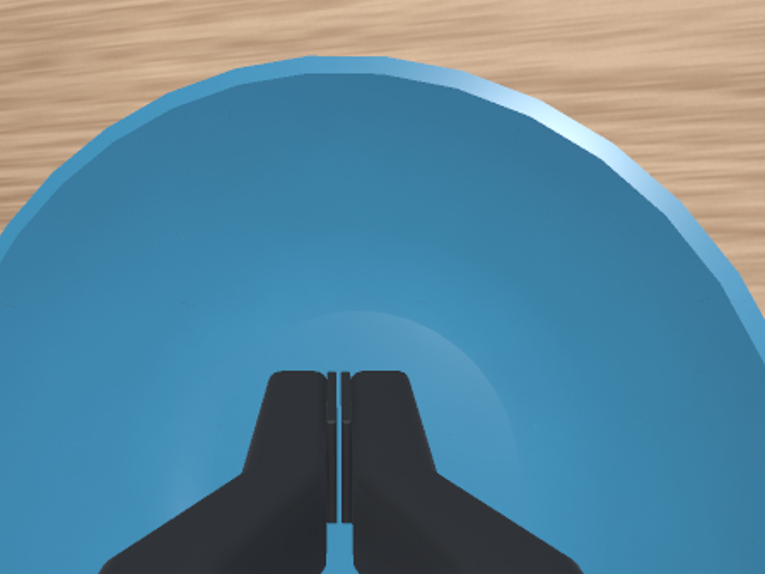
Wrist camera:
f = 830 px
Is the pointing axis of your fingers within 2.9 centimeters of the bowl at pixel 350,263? yep
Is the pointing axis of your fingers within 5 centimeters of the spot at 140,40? nope
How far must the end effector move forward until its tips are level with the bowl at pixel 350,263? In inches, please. 1.6 inches forward.
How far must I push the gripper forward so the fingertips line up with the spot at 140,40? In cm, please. About 7.9 centimeters along the axis.
